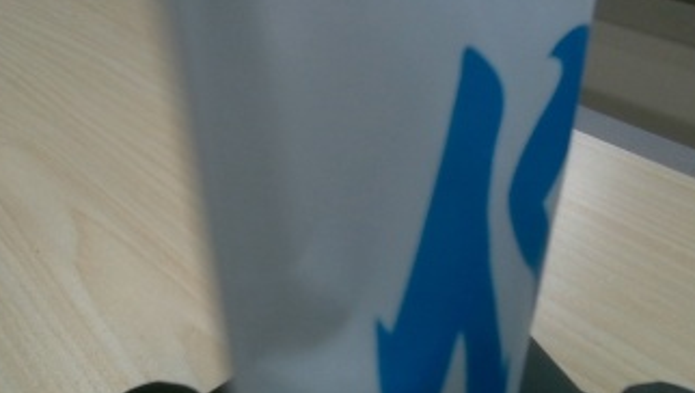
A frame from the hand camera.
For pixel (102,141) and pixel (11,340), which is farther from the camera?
pixel (102,141)
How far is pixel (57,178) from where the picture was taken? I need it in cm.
21.8 cm
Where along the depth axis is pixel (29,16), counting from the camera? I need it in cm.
38.0 cm
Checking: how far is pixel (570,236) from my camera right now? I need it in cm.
25.9 cm
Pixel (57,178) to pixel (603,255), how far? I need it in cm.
27.7 cm
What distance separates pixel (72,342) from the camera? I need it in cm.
15.0 cm
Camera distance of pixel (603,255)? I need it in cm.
25.0 cm
